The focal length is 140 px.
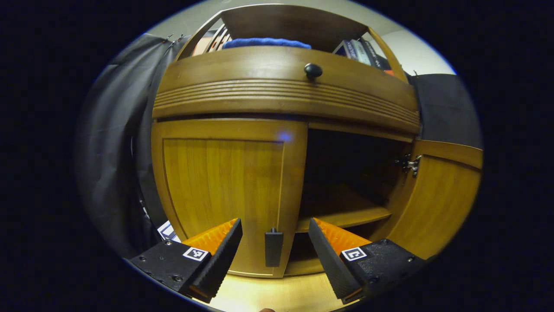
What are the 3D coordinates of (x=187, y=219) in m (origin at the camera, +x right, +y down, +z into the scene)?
(-0.187, 0.141, 0.219)

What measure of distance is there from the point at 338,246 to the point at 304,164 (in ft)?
0.44

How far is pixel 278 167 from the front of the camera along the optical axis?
0.647 feet

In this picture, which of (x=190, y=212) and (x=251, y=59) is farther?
(x=190, y=212)

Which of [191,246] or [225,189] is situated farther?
[225,189]

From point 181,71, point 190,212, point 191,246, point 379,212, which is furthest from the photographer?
point 379,212

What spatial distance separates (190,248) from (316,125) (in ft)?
0.71

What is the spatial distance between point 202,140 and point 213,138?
20 mm

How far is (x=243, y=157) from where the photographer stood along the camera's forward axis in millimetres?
193

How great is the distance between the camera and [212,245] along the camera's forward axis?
8.0 centimetres

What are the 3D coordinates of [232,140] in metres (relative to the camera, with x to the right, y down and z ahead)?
(-0.065, -0.031, 0.189)

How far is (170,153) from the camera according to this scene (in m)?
0.19

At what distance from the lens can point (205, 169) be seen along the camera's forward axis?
0.644 feet

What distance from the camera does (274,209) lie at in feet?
0.70

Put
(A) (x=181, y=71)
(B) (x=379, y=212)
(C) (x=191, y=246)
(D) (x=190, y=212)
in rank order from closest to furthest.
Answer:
(C) (x=191, y=246) < (A) (x=181, y=71) < (D) (x=190, y=212) < (B) (x=379, y=212)

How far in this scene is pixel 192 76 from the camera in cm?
15.9

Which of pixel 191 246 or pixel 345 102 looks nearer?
pixel 191 246

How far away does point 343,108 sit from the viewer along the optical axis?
17.4 cm

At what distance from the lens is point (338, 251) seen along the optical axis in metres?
0.07

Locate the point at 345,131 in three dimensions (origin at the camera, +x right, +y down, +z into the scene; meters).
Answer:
(0.106, -0.050, 0.195)

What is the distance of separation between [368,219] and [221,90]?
1.371 feet

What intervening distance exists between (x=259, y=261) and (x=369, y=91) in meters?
0.47

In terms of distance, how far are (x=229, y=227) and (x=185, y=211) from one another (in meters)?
0.17
